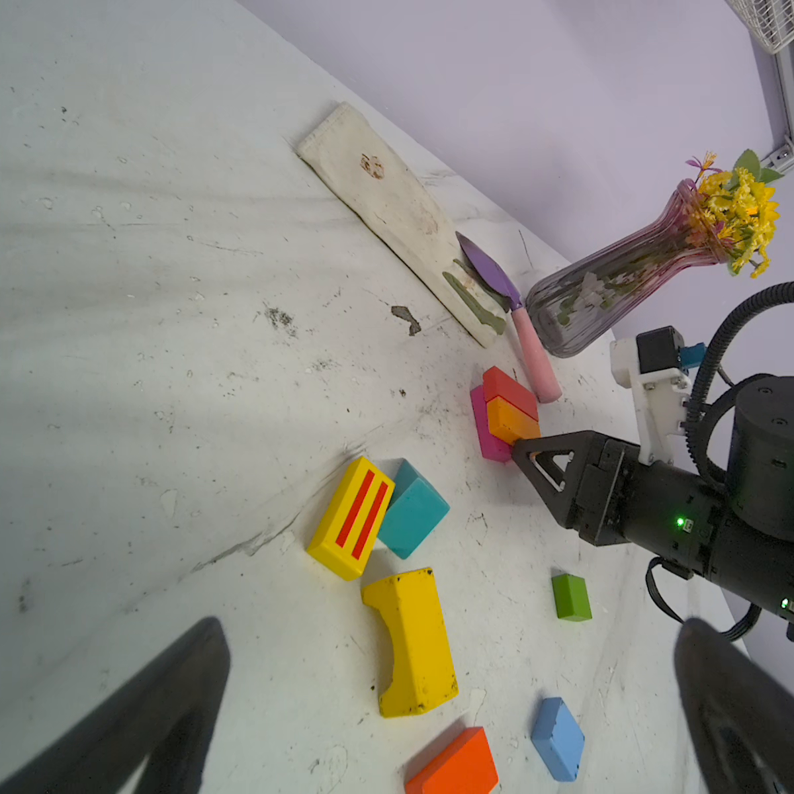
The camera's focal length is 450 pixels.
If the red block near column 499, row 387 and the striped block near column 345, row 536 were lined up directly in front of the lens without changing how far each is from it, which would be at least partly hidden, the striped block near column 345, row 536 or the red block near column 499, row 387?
The red block
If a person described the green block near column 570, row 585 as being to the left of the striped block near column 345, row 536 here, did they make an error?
Yes
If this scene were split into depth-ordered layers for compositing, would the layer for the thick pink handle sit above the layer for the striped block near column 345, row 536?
No
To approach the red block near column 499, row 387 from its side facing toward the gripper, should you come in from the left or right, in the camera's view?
Left
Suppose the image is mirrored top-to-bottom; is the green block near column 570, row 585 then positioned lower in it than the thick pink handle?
No
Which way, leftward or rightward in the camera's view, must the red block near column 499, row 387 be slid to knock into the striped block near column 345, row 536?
Leftward
